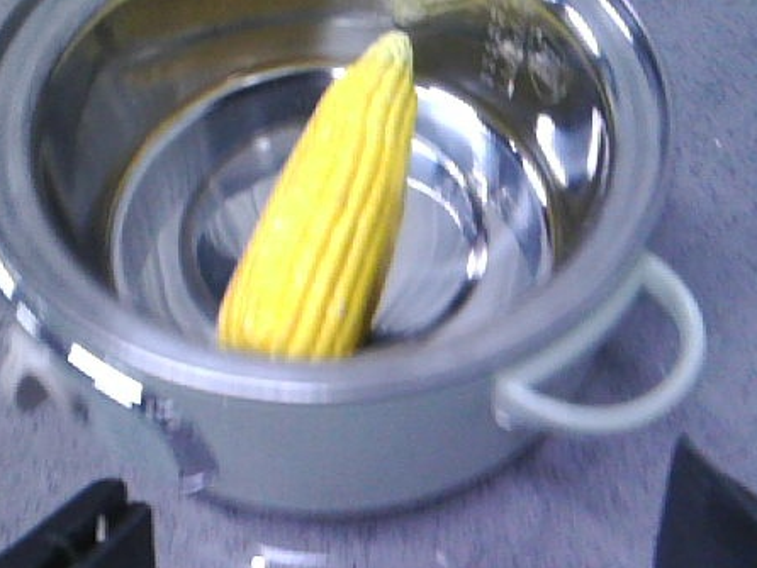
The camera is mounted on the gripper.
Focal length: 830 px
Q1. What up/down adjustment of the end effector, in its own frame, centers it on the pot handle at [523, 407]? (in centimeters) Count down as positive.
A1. 4.3

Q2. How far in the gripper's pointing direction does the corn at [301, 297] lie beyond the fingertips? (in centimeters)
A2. 17.6

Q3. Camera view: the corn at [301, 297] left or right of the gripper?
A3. left

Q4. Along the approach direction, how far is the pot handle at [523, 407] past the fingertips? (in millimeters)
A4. 119

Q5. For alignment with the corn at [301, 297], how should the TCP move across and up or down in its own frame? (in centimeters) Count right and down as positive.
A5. (-3.4, 2.9)

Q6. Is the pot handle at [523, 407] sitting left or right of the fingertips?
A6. right

